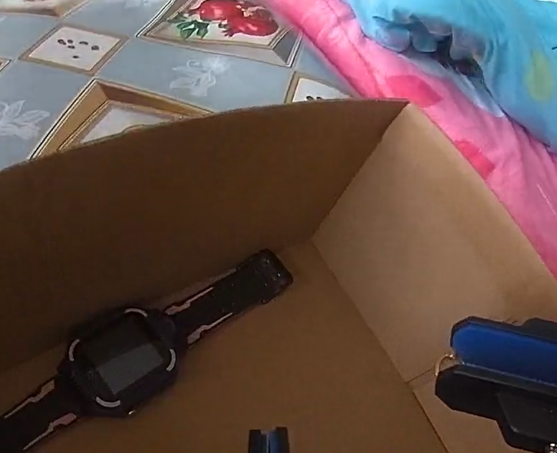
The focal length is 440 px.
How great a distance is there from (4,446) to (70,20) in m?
0.343

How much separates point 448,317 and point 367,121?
0.096 metres

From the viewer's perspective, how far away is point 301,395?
0.659 feet

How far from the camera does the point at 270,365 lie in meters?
0.205

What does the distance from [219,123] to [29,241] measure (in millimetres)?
68

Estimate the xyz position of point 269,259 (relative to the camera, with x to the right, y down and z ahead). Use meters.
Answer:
(-0.005, 0.017, 0.230)

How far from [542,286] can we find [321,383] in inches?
4.59

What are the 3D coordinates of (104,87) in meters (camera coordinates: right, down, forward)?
(-0.119, -0.105, 0.287)

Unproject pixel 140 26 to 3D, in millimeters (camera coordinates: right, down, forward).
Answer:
(-115, -183, 348)

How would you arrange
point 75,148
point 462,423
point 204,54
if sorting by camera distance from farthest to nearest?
point 204,54
point 462,423
point 75,148

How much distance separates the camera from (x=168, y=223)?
16.0cm

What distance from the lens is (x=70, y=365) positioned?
0.160 m

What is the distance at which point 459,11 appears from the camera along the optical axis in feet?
1.054

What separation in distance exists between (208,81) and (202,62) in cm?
2.5

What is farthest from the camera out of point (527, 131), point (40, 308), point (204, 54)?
point (527, 131)

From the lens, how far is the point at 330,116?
0.539 ft

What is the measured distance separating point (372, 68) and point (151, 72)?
19.6 centimetres

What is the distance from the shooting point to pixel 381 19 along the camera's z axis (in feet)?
1.155

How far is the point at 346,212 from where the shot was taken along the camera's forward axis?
0.229 metres

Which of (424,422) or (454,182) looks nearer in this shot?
(454,182)

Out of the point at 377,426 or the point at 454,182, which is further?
the point at 377,426

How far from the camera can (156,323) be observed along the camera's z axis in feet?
0.602
